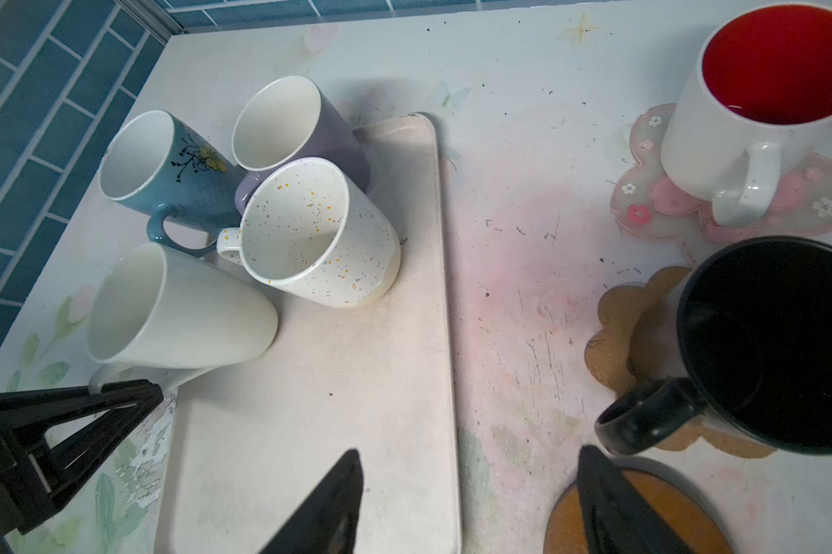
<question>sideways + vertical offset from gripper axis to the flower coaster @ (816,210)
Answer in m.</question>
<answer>right by 0.251 m, up by 0.024 m</answer>
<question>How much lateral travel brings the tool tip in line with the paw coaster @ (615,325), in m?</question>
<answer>right by 0.114 m</answer>
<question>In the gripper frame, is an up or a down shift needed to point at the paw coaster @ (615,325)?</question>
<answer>down</answer>
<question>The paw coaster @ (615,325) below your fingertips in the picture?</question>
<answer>no</answer>
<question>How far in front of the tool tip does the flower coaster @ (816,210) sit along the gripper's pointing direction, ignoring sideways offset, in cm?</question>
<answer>16.6 cm</answer>
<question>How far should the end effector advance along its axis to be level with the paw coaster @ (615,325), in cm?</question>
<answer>14.1 cm</answer>
